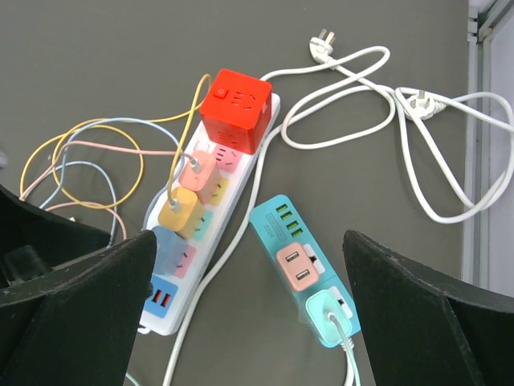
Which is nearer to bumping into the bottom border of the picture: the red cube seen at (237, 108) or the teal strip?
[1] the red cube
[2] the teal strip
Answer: [2] the teal strip
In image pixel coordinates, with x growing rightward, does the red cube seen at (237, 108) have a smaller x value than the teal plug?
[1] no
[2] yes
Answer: [2] yes
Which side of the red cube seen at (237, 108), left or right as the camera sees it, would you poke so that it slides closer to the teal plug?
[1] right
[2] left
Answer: [2] left
